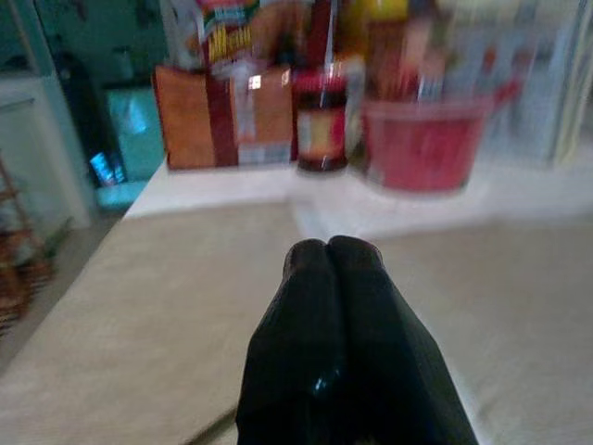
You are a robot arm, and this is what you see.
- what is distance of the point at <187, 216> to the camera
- It's 13.6 in away.
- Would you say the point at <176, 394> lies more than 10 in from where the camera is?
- no
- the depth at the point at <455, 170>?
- Estimated at 13.6 in.
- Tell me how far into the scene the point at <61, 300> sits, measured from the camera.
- That's 9.4 in.
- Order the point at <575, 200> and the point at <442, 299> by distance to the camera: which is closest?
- The point at <442, 299> is nearer.
